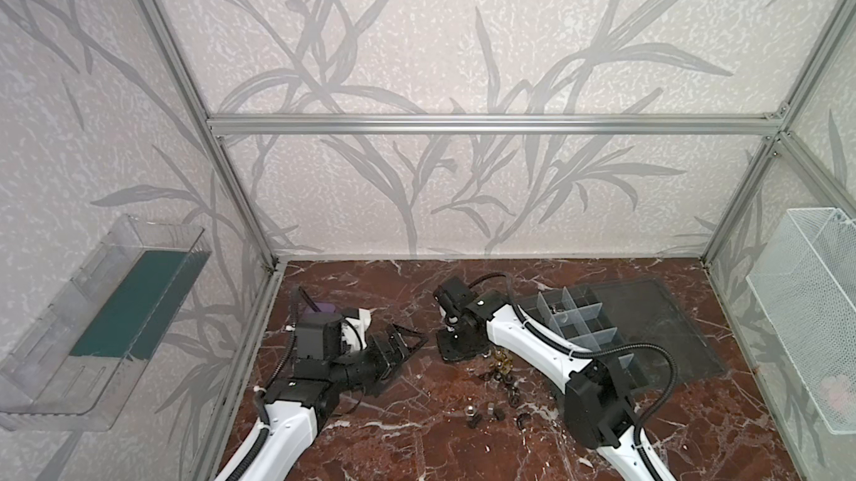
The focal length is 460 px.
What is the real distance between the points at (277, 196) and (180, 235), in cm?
27.8
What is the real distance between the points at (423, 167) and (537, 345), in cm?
57.0
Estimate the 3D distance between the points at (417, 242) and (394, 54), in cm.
48.2
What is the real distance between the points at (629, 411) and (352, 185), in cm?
80.3
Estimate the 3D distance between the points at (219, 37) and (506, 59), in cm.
53.4
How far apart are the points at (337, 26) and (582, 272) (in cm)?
78.5
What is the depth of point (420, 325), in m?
1.103
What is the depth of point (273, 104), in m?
0.952
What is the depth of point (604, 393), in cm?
69.0
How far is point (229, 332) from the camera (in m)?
1.093
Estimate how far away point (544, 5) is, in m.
0.822
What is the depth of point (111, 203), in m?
0.737
